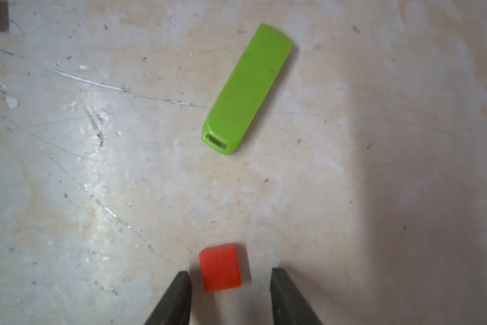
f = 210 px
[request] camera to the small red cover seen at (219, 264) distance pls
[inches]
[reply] 3.7 inches.
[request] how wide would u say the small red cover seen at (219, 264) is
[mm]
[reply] 17 millimeters.
